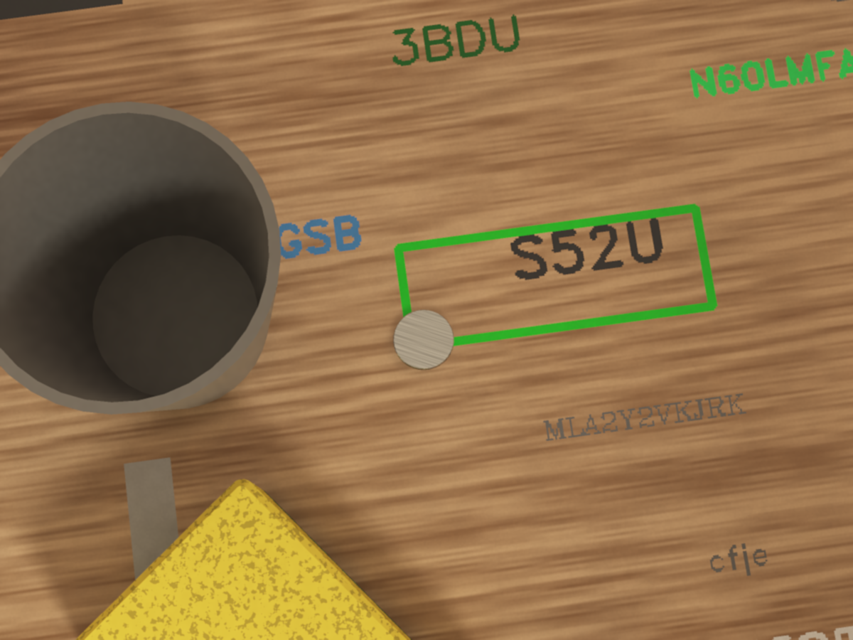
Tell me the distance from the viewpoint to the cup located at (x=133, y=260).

around 44.6 cm

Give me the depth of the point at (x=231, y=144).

around 37.0 cm

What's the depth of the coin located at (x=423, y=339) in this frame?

around 44.3 cm

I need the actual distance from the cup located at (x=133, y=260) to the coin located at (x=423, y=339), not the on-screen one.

around 9.3 cm

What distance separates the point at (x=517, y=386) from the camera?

around 44.2 cm

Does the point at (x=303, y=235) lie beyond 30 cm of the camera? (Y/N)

Y

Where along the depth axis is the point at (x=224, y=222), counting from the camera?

around 42.3 cm

